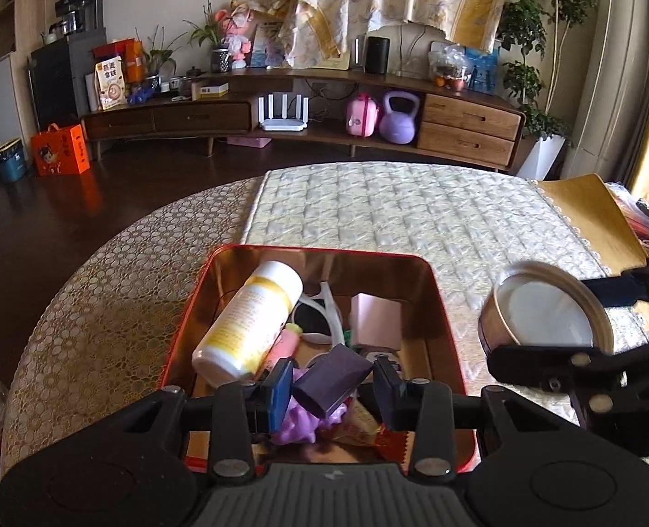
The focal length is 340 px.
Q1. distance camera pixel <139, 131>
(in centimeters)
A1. 166.0 centimeters.

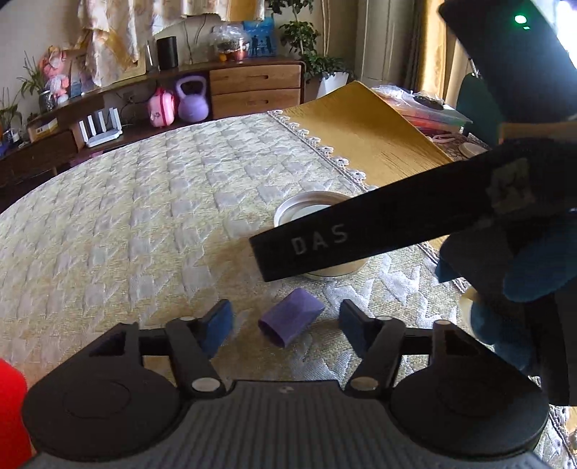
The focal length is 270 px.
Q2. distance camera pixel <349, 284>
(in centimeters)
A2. 18.0 centimeters.

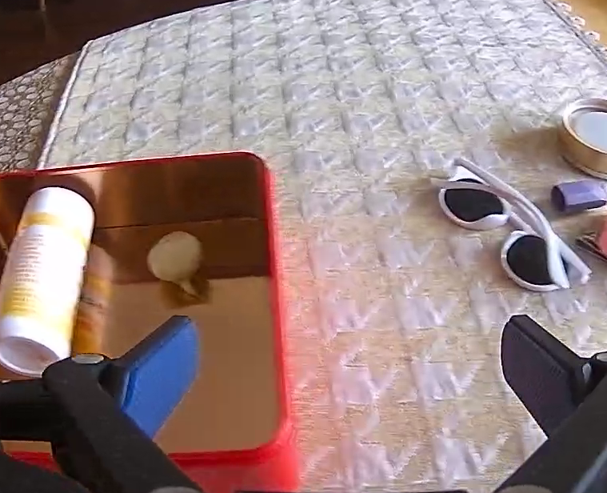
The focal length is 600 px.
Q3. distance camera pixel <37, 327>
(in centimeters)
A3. 28.2 centimeters.

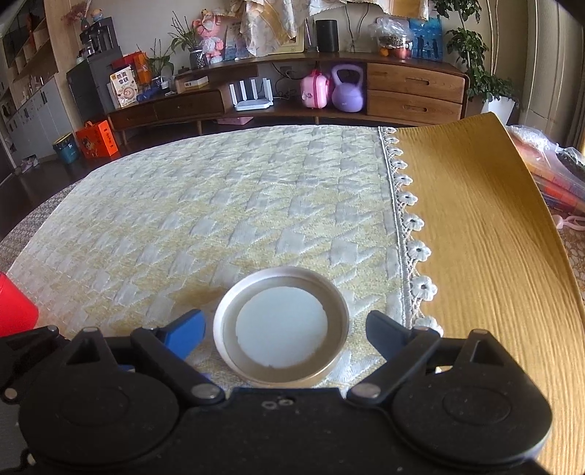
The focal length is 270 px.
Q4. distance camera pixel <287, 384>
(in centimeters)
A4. 11.2 centimeters.

